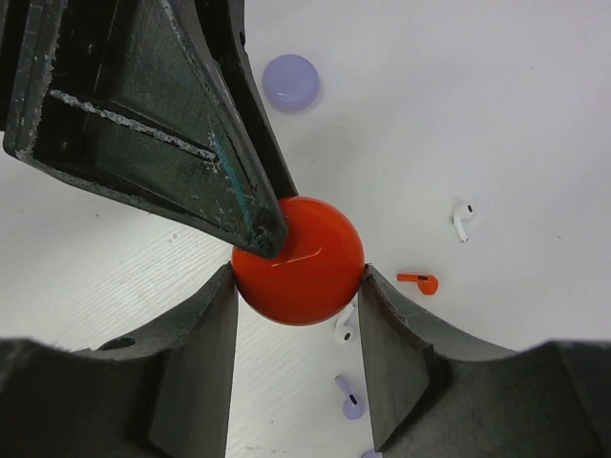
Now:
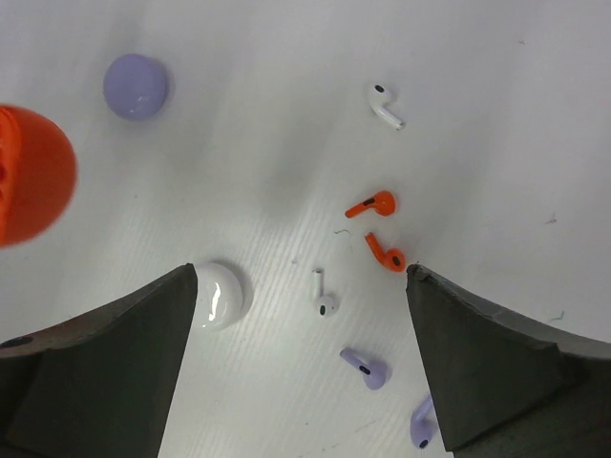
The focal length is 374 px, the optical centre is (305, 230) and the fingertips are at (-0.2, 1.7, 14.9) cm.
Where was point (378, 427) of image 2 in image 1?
[329, 452]
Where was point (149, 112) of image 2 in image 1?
[291, 108]
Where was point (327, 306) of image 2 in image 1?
[351, 335]
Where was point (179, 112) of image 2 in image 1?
[312, 119]
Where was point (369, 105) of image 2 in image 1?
[453, 213]
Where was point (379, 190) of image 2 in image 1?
[429, 274]
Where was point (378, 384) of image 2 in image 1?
[355, 415]
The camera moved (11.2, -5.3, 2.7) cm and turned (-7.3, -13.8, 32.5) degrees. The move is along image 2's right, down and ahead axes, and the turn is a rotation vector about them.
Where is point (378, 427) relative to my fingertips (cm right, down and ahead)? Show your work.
Match in image 1: (329, 452)
Lens distortion: small
With the camera's turn undone = (329, 452) rotated by (7.3, 13.8, -32.5) degrees = (521, 336)
Disparity in x = 521 - 378 = 143 px
Pixels from centre = 521 - 305 = 216 px
Depth = (focal length × move right - pixels from centre × move ahead) / disparity = (374 × 11.2 - 216 × 2.7) / 143 = (4188.8 - 583.2) / 143 = 3605.6 / 143 = 25.2 cm
Right of the camera ≈ 5.0 cm
Down from the camera ≈ 13.5 cm
Offset = (right, down, depth) - fingertips = (5.0, 13.5, 25.2) - (-0.2, 1.7, 14.9) = (5.2, 11.8, 10.3) cm
Would closing now pinch that exact spot? no
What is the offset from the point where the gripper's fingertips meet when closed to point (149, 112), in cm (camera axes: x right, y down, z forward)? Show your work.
Match in image 1: (291, 108)
Lens distortion: small
With the camera's turn undone = (291, 108) rotated by (7.3, 13.8, -32.5) degrees = (298, 58)
Disparity in x = 298 - 149 = 149 px
Pixels from centre = 298 - 305 = -7 px
Depth = (focal length × move right - pixels from centre × move ahead) / disparity = (374 × 11.2 - (-7) × 2.7) / 149 = (4188.8 - (-18.9)) / 149 = 4207.7 / 149 = 28.2 cm
Right of the camera = (x - centre x) × depth / focal length = (149 - 305) × 28.2 / 374 = -11.8 cm
Down from the camera = (y - centre y) × depth / focal length = (112 - 230) × 28.2 / 374 = -8.9 cm
Offset = (right, down, depth) - fingertips = (-11.8, -8.9, 28.2) - (-0.2, 1.7, 14.9) = (-11.6, -10.6, 13.3) cm
Would closing now pinch that exact spot? no
